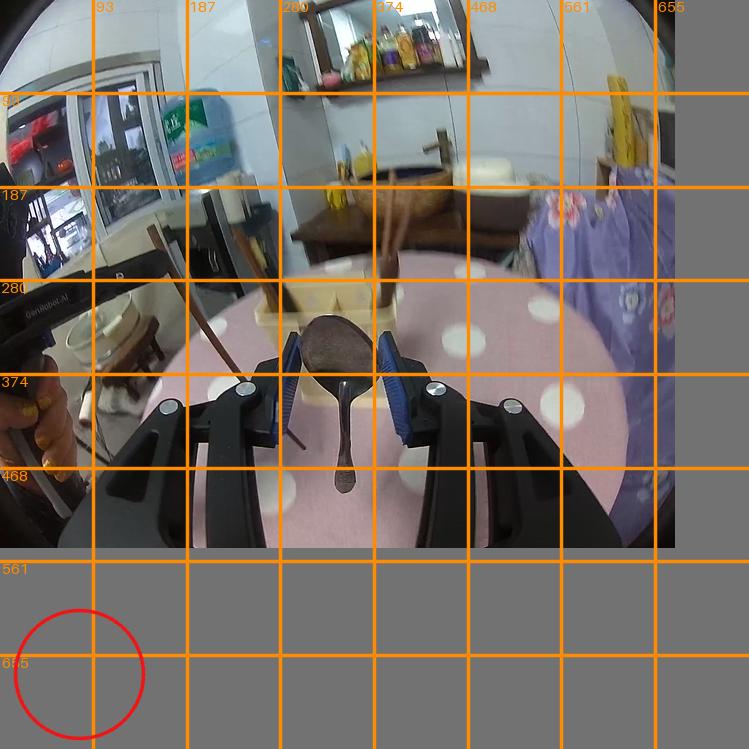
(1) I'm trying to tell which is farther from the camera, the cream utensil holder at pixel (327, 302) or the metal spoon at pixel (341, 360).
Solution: The cream utensil holder.
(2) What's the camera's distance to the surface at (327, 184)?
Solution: 117.8 cm.
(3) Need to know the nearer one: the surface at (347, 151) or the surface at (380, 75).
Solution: The surface at (380, 75).
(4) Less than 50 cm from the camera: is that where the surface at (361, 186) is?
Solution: No.
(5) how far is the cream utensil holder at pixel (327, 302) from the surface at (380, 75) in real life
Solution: 100.2 cm.
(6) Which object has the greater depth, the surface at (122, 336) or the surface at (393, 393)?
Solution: The surface at (122, 336).
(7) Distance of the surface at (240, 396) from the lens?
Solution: 7.6 cm.
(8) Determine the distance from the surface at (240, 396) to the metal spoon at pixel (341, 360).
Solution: 5.2 cm.
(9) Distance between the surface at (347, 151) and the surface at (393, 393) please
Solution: 124.1 cm.
